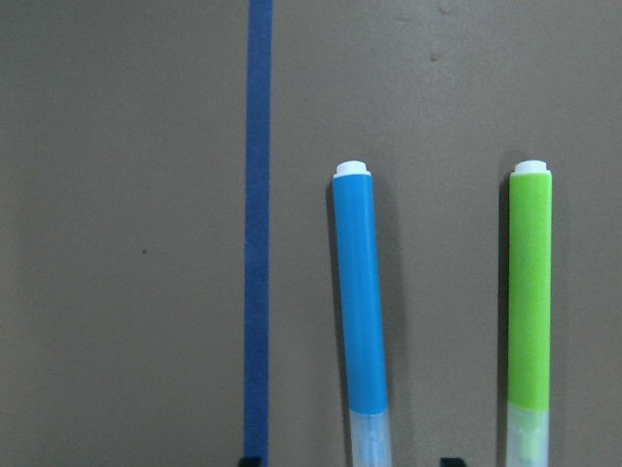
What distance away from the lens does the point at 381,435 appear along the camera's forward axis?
0.173m

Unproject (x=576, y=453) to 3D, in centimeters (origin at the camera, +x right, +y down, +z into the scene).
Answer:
(11.0, 9.2, 18.5)

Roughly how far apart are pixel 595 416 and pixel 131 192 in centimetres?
21.5

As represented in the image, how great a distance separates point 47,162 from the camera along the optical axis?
186 mm

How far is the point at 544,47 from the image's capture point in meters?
0.193

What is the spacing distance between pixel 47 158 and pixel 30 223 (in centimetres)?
2.8

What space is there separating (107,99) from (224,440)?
149 mm

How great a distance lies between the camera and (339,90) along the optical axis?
0.190 m

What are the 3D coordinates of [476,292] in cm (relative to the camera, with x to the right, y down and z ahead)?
(6.9, 2.5, 18.7)

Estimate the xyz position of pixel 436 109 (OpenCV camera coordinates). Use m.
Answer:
(0.053, -0.052, 0.191)

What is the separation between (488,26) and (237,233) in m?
0.139

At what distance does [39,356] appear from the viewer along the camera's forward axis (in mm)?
183

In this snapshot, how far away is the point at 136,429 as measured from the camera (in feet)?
0.598

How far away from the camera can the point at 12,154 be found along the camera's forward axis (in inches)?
7.32

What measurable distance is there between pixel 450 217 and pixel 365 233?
0.133 ft

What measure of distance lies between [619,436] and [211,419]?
17.0 centimetres

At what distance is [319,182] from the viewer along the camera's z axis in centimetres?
18.8

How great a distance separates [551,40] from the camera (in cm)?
19.3
